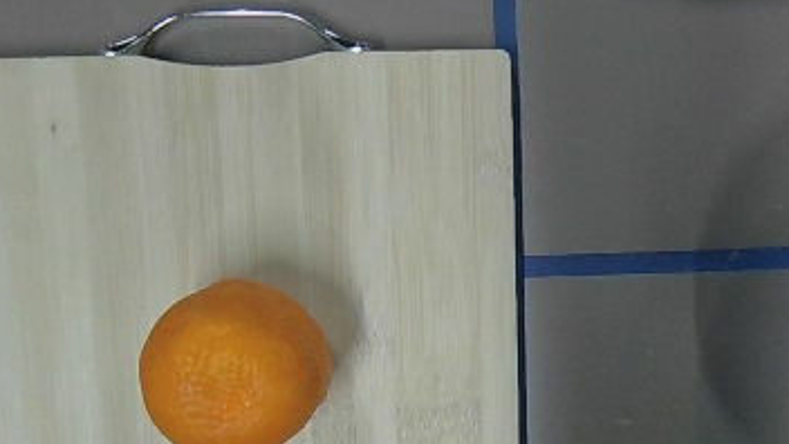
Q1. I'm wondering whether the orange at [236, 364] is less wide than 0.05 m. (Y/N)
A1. N

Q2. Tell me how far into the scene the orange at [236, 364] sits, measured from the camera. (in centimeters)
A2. Roughly 40.1 cm

